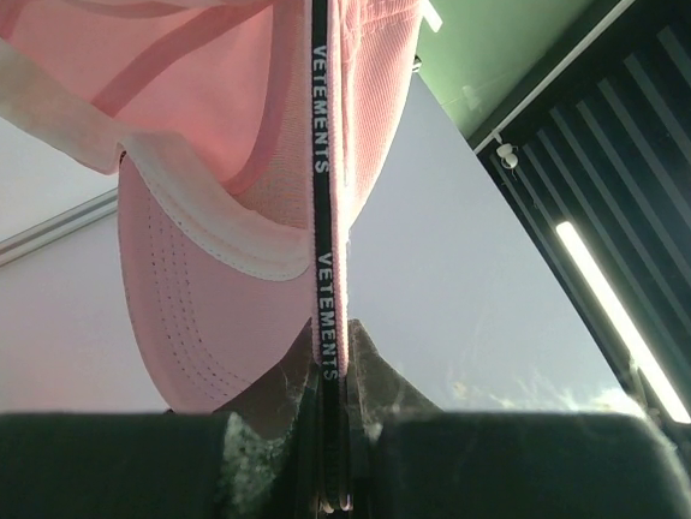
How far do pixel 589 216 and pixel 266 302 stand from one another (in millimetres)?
2551

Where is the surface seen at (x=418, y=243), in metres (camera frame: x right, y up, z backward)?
(0.131, 0.029, -0.835)

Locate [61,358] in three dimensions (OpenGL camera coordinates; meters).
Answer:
(-0.453, -0.158, -0.735)

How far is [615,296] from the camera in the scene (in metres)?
2.464

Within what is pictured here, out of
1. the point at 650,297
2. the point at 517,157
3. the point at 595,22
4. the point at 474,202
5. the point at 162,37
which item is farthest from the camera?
the point at 517,157

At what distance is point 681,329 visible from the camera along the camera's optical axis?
7.142ft

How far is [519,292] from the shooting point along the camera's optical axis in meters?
0.842

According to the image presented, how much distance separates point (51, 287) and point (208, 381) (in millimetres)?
691

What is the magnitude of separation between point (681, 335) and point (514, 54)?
1540 millimetres

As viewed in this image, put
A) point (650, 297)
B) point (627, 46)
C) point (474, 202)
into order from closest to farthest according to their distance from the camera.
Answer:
point (474, 202) < point (627, 46) < point (650, 297)

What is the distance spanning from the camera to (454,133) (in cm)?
88.9

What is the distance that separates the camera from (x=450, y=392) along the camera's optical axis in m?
0.796

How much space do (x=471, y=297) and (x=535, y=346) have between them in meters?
0.145

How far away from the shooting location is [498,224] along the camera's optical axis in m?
0.862

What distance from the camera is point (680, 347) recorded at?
2220 mm

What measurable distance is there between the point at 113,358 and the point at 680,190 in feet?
7.053

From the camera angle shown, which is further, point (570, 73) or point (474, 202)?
point (570, 73)

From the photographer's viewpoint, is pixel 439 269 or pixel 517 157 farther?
pixel 517 157

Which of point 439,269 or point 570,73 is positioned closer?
point 439,269

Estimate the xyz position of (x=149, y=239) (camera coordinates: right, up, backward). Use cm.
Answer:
(-8.9, 0.9, -21.1)

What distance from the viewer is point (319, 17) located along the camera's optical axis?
94mm

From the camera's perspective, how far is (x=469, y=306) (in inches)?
32.51

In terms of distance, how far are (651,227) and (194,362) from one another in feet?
7.868
